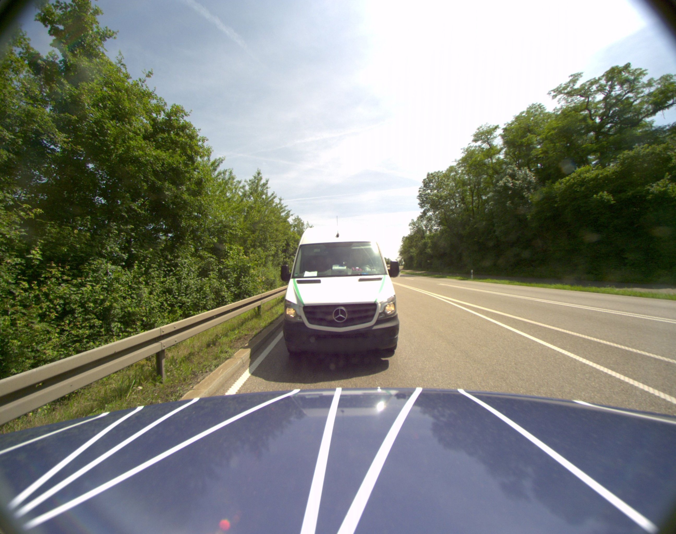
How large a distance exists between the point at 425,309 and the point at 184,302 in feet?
26.5

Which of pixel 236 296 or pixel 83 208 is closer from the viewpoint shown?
pixel 83 208

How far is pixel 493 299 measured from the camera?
10.6 m

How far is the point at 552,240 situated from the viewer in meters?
22.8

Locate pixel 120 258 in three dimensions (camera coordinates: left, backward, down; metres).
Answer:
(5.13, -5.56, -0.27)

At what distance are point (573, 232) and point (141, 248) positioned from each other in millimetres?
28760

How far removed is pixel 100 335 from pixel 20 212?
247 centimetres

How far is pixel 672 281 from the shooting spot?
13.9 m

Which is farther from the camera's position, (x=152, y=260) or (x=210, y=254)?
(x=210, y=254)

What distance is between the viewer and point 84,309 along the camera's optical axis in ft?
14.4

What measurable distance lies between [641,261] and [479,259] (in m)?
20.3

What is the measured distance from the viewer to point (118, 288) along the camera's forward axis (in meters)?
4.71

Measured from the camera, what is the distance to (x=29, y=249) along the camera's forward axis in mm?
4046

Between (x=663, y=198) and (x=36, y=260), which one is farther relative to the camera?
(x=663, y=198)

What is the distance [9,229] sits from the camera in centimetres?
263

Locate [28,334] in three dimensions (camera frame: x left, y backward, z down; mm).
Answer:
(4288, -3275, 895)

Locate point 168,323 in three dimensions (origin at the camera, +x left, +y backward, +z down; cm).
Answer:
(458, -637, 145)

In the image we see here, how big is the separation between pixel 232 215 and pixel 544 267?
28.5 meters

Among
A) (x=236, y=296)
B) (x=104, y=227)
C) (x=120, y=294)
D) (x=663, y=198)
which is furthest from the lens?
(x=663, y=198)

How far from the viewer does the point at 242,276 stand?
10.1 metres

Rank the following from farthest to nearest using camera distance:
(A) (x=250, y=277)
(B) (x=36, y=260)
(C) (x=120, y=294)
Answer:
(A) (x=250, y=277)
(C) (x=120, y=294)
(B) (x=36, y=260)

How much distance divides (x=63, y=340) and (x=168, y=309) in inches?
99.3

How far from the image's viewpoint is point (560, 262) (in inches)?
978
